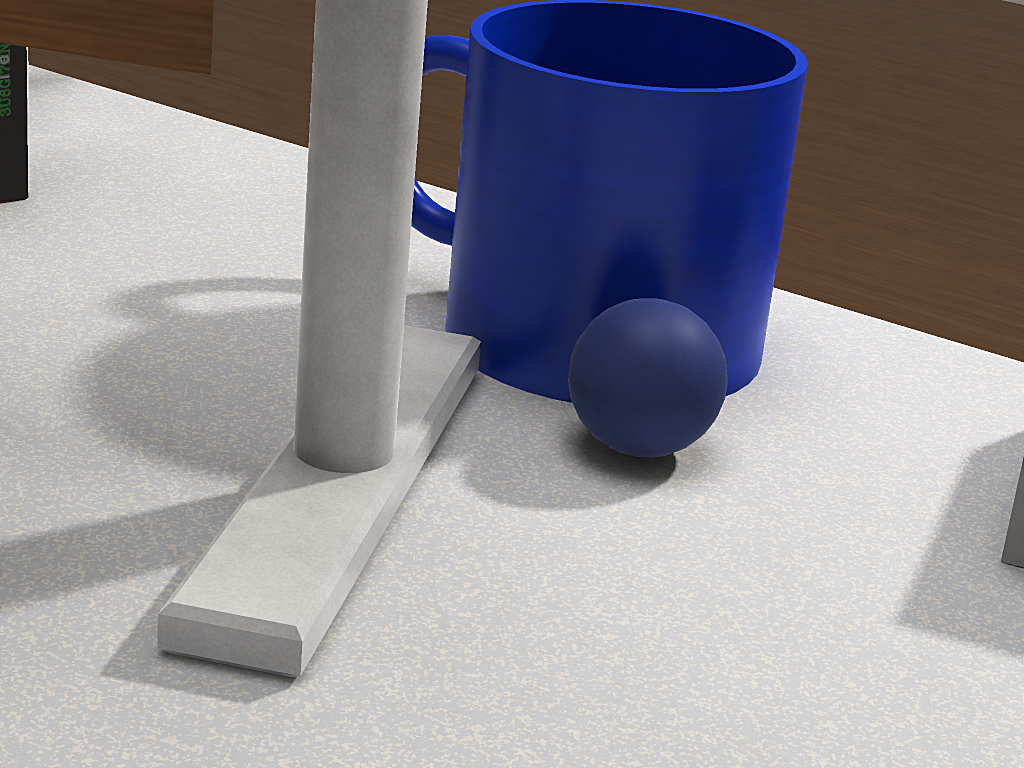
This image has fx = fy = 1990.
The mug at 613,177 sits 20 inches from the camera.
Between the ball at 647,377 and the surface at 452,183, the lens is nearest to the ball at 647,377.
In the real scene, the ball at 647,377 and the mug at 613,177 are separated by 2 inches, point to point.
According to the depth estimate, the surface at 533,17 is 22 inches from the camera.
